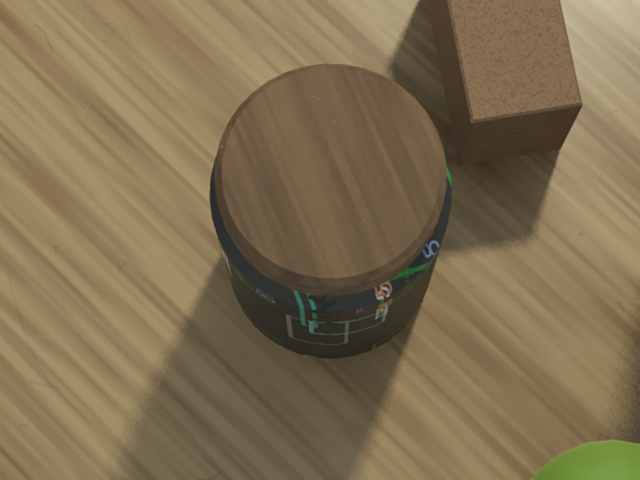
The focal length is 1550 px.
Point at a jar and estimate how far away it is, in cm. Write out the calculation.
Pixel: (330, 208)
Edges: (219, 243), (449, 175)
Size in pixels = √((449 - 219)² + (243 - 175)²) = 240 px
Real size ≈ 6.5 cm
Depth = focal length × real size / size in pixels = 1550 × 6.5 / 240 = 42.0 cm
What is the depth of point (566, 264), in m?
0.502
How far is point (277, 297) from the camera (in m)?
0.411
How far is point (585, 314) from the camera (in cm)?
49.8
